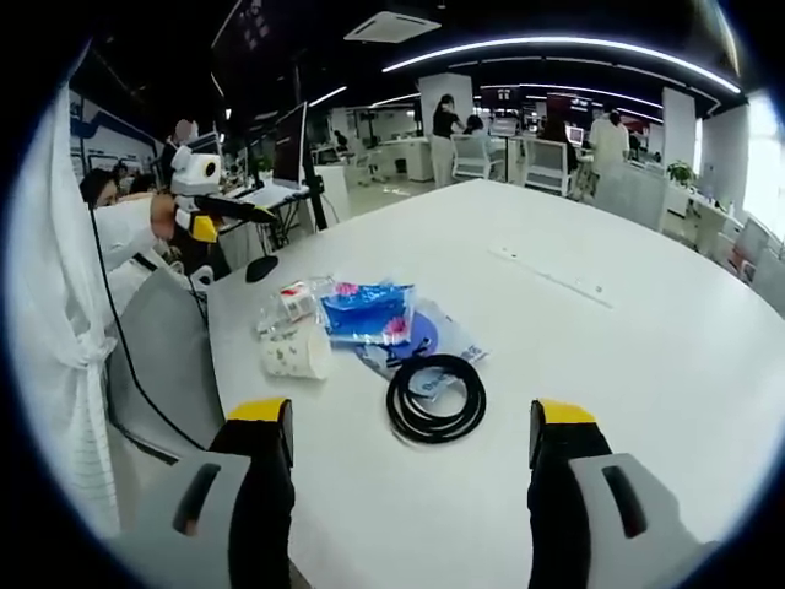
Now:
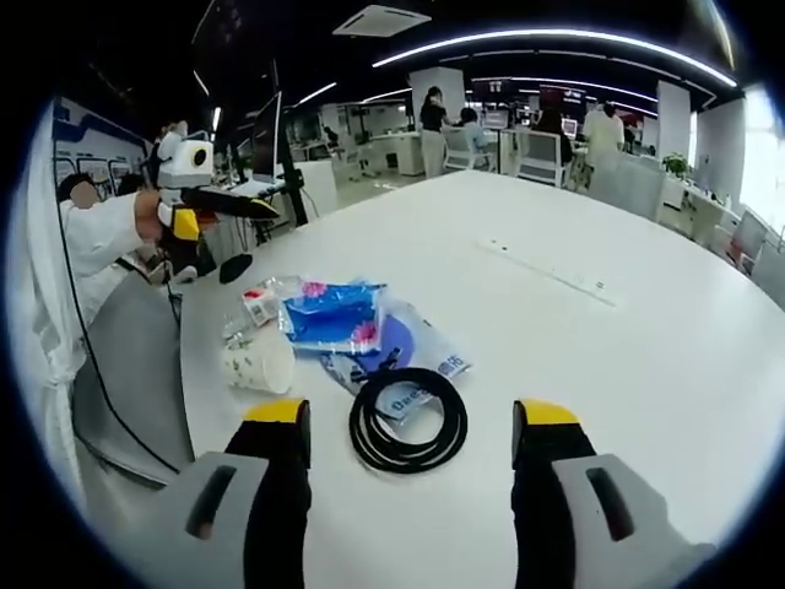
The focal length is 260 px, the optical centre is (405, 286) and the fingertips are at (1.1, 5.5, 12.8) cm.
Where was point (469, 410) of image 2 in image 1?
[487, 390]
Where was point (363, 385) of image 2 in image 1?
[397, 371]
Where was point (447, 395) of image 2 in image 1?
[469, 377]
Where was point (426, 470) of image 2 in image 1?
[452, 440]
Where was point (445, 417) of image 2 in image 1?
[468, 396]
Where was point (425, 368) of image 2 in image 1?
[451, 355]
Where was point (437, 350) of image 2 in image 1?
[458, 341]
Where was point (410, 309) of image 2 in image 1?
[434, 307]
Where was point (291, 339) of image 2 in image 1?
[328, 332]
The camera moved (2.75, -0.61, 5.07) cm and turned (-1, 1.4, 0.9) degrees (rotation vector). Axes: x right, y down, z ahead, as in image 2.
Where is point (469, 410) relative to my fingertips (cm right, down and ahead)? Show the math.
In image 1: (487, 390)
Lens distortion: too large to triangulate
Depth ≈ 23.0 cm
Right of the camera ≈ 6.3 cm
Down from the camera ≈ 12.2 cm
From the fingertips = (right, down, depth) − fingertips = (6.3, 12.2, 23.0) − (1.1, 5.5, 12.8) = (5.2, 6.7, 10.2) cm
Between the fingers? no
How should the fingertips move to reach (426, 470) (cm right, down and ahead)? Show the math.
In image 1: (452, 440)
Lens distortion: too large to triangulate
Depth ≈ 18.0 cm
Right of the camera ≈ 1.7 cm
Down from the camera ≈ 15.6 cm
From the fingertips = (right, down, depth) − fingertips = (1.7, 15.6, 18.0) − (1.1, 5.5, 12.8) = (0.6, 10.1, 5.2) cm
Between the fingers? no
